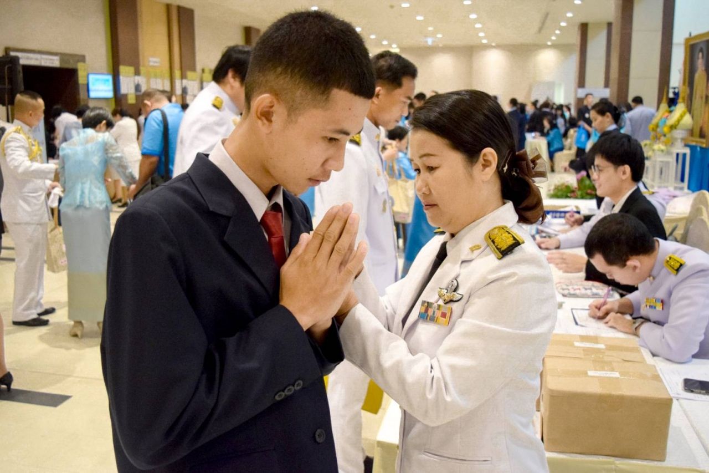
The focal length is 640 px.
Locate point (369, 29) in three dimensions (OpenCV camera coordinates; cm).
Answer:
(46, -652, 2014)

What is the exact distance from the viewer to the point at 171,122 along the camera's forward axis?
3.79 metres

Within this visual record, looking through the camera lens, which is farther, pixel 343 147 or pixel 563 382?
pixel 563 382

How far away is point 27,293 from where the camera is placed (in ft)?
16.1

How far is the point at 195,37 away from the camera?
51.5ft

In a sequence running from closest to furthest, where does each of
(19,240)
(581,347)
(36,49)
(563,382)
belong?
(563,382), (581,347), (19,240), (36,49)

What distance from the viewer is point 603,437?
176cm

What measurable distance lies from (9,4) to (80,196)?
6.98 metres

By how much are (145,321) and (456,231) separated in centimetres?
81

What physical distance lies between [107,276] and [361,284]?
0.62 metres

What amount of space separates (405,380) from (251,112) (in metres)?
0.58

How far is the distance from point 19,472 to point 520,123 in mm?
13221

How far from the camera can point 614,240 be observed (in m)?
2.47

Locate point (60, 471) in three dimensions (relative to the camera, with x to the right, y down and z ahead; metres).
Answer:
(-1.33, 1.06, 2.90)

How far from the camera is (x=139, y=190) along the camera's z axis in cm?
377

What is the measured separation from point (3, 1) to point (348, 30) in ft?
34.7

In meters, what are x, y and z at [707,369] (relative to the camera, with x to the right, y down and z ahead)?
(1.27, 0.48, 2.30)

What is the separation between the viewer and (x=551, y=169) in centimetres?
1572

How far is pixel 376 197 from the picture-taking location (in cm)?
278

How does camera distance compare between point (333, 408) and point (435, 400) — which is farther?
point (333, 408)

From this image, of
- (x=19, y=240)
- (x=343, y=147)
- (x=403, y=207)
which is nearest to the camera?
(x=343, y=147)

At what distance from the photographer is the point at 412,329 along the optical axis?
4.69ft

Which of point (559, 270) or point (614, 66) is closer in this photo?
point (559, 270)
